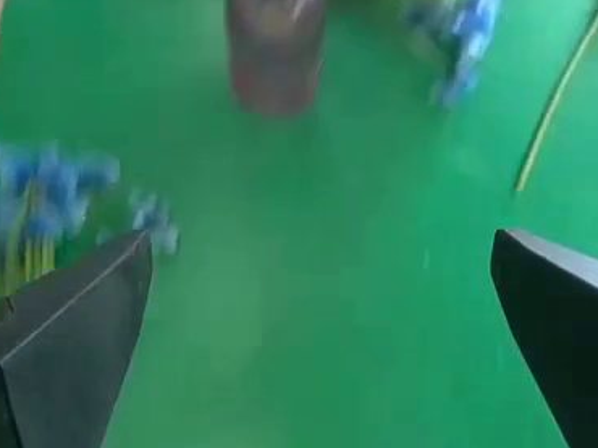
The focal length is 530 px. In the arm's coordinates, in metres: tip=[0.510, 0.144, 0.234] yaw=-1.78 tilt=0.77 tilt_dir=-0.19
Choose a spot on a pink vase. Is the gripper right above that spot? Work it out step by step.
Pink vase: at (275, 34)
Spot straight below the gripper: (311, 345)
Offset right in the picture ≈ -0.020 m
Offset up in the picture ≈ 0.162 m
Picture right, in the arm's axes = (cos(yaw), sin(yaw)) = (cos(-1.78), sin(-1.78)) = (-0.208, -0.978)
Picture up, in the arm's axes = (-sin(yaw), cos(yaw)) = (0.978, -0.208)
Move = offset right × picture right + offset up × picture up = -0.020 × (-0.208, -0.978) + 0.162 × (0.978, -0.208) = (0.163, -0.014) m
New position = tip + move = (0.510, 0.144) + (0.163, -0.014) = (0.673, 0.130) m
Length of the move = √(0.163² + (-0.014)²) = 0.164 m
Lined up (within 0.02 m)? 0.164 ≥ 0.02, so no
